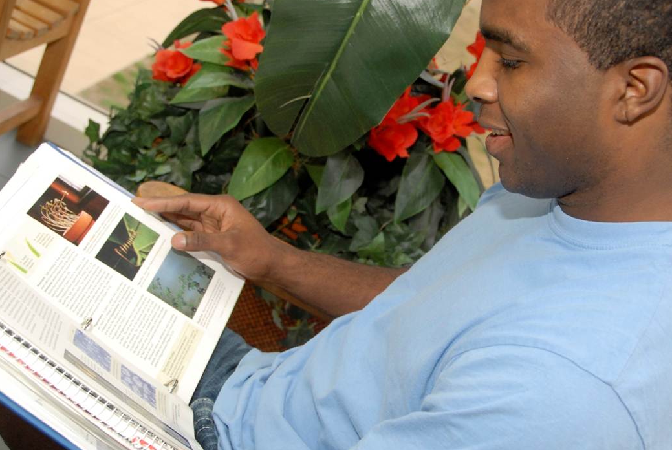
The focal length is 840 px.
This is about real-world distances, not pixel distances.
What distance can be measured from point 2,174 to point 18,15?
1.63ft

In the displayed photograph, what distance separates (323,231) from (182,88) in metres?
0.39

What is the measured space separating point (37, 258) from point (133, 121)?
2.40ft

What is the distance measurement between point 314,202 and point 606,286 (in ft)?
2.96

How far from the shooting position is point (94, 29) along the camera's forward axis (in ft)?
8.86

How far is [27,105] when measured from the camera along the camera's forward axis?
2.46m

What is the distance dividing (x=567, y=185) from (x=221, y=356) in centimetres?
60

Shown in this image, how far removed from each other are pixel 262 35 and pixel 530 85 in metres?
0.80

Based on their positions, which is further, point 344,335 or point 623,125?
point 344,335

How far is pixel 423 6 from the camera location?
42.7 inches

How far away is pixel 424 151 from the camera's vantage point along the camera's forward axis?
165cm

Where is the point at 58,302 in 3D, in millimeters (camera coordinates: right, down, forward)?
(-335, 94, 1030)

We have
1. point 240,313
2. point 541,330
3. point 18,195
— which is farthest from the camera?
point 240,313

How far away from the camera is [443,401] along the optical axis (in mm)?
778

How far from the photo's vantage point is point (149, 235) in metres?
1.21

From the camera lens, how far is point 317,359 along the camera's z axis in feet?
3.58

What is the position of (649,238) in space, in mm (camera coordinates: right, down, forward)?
(316, 14, 842)

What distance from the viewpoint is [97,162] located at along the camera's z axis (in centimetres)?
179

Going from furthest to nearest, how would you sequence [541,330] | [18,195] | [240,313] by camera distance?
[240,313] > [18,195] > [541,330]

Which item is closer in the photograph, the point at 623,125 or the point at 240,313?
the point at 623,125

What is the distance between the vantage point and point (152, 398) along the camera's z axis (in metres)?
1.00

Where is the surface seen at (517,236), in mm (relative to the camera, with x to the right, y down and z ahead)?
(213, 13, 984)

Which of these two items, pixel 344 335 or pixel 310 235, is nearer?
pixel 344 335
